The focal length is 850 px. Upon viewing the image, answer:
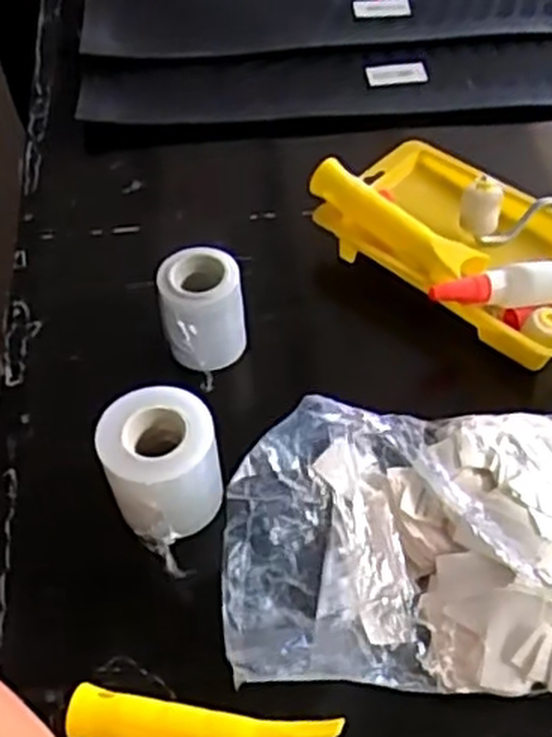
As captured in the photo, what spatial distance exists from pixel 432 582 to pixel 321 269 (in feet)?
0.942

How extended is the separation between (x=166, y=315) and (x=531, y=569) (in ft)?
0.873

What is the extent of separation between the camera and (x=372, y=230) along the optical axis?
0.606m

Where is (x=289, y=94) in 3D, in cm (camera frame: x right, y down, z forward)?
(1.2, -23.5, 75.6)

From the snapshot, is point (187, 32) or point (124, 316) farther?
point (187, 32)

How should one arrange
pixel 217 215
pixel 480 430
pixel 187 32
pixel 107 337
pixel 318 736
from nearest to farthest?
pixel 318 736
pixel 480 430
pixel 107 337
pixel 217 215
pixel 187 32

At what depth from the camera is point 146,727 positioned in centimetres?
40.7

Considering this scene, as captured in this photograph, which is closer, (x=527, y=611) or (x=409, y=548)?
(x=527, y=611)

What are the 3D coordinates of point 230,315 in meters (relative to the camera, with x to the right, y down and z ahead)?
(-0.028, -0.033, 0.541)

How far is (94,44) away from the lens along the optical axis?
0.802m

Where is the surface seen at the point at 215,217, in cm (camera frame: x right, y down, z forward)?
(-4.6, -11.6, 67.4)

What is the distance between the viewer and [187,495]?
1.517 feet

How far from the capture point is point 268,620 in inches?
17.66

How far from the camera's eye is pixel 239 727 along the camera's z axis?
1.312ft

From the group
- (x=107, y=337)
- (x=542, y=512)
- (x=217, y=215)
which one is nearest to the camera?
(x=542, y=512)

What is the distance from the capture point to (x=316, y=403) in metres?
0.485

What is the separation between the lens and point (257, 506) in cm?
47.7

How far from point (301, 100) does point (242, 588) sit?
0.456 m

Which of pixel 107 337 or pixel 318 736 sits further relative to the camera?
pixel 107 337

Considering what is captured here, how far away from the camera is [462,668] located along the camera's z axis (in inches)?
16.23

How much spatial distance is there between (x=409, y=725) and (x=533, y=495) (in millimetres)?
138

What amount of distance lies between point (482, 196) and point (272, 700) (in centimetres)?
36.1
